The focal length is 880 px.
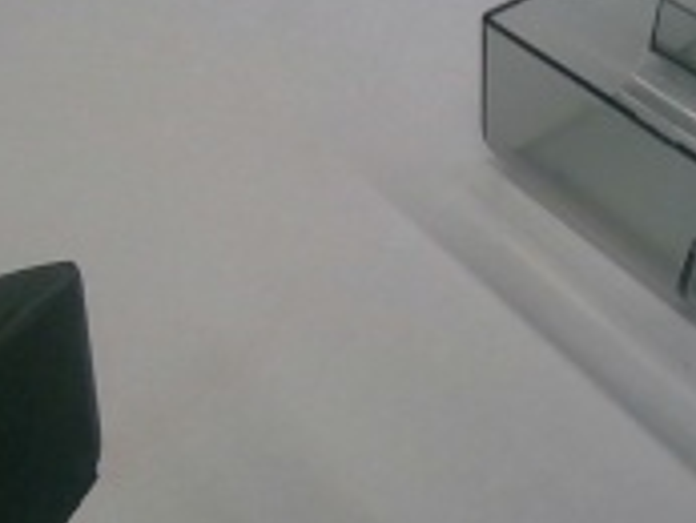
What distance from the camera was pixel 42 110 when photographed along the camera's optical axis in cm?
23.6

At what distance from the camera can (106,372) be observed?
18.0 centimetres

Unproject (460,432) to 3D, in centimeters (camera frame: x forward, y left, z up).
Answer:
(16.5, -2.2, -3.2)

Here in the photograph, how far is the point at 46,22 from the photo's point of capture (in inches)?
10.38

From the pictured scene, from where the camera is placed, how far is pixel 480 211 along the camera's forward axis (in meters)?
0.201

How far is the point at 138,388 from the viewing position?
17.7 centimetres

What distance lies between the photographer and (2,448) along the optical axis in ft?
0.251

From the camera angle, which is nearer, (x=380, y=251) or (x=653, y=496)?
(x=653, y=496)

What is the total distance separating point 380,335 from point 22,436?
0.108 meters

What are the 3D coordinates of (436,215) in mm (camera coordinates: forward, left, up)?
(202, -21, 11)

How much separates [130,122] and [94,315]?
0.063 meters

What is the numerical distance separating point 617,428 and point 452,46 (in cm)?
12.5

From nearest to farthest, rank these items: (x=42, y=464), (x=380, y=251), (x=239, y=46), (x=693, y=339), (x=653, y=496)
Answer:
(x=42, y=464) < (x=653, y=496) < (x=693, y=339) < (x=380, y=251) < (x=239, y=46)

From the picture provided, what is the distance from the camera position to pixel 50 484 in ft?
0.276

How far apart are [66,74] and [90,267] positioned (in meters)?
0.074

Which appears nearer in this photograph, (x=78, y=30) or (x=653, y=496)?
(x=653, y=496)

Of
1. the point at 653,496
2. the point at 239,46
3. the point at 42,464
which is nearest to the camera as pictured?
the point at 42,464

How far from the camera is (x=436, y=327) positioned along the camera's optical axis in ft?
0.595

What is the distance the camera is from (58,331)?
8.4cm

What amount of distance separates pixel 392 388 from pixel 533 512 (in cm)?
3.6

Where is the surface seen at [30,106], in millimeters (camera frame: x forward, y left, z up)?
(238, 84, 41)

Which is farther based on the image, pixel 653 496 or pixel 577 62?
pixel 577 62

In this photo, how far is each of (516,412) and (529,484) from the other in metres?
0.015
